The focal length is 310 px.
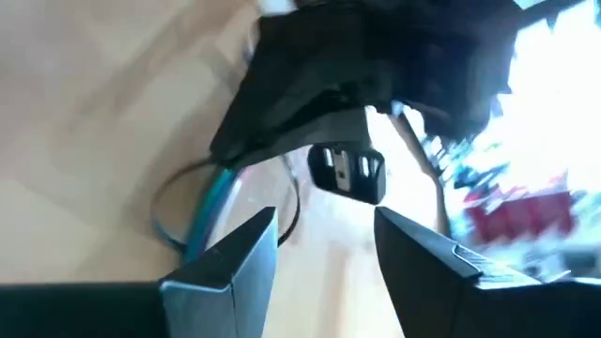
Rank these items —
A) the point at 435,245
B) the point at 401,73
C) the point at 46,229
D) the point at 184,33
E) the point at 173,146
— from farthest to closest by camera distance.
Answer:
the point at 184,33 > the point at 173,146 > the point at 401,73 > the point at 46,229 > the point at 435,245

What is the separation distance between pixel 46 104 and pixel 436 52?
0.18 m

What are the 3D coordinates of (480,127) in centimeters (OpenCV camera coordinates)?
(9.0, -2.1, 15.1)

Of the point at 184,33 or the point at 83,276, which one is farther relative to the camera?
the point at 184,33

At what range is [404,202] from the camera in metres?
0.51

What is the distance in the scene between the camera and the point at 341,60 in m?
0.14

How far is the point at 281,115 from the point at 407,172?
0.48 metres

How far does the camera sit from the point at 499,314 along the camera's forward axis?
1.94 inches

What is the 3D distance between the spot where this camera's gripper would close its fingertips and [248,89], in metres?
0.07

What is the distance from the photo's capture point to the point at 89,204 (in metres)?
0.14

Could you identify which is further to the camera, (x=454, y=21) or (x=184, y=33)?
(x=184, y=33)

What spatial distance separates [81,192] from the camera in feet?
0.46

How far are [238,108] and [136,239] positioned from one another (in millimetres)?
86

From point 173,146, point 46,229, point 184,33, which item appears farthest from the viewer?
point 184,33

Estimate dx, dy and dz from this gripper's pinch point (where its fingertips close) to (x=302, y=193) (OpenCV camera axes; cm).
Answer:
(-0.9, 0.3, 17.1)

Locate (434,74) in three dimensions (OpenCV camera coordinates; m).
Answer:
(0.067, -0.048, 0.151)

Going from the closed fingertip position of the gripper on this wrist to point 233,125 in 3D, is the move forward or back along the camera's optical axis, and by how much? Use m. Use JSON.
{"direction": "forward", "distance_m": 0.024}

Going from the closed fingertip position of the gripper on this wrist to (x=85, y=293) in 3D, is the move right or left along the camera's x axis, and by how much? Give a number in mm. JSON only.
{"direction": "left", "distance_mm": 34}

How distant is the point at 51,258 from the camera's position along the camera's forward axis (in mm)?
125

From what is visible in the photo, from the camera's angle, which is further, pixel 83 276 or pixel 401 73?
pixel 401 73

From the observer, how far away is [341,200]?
0.34 m

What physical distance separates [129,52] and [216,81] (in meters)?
0.06

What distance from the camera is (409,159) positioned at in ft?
1.99

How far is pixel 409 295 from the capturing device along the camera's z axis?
0.08m

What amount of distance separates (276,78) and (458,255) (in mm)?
107

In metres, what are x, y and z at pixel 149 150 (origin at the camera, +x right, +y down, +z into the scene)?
(-0.086, -0.011, 0.173)

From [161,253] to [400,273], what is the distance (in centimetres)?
13.0
